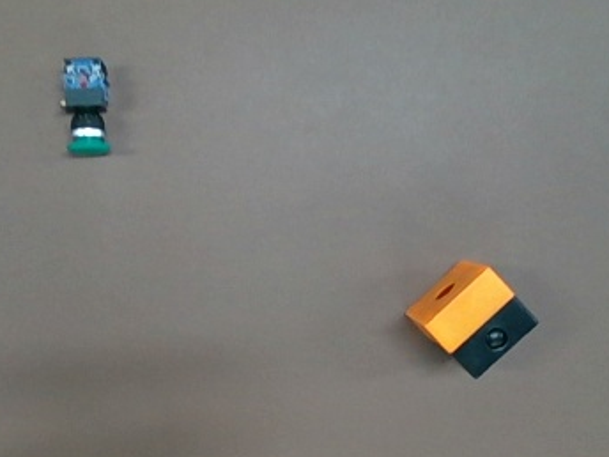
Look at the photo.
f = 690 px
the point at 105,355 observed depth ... 24.7 inches
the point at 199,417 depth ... 25.1 inches
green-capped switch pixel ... 89,108
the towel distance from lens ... not in frame
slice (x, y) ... not in view
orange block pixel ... 470,317
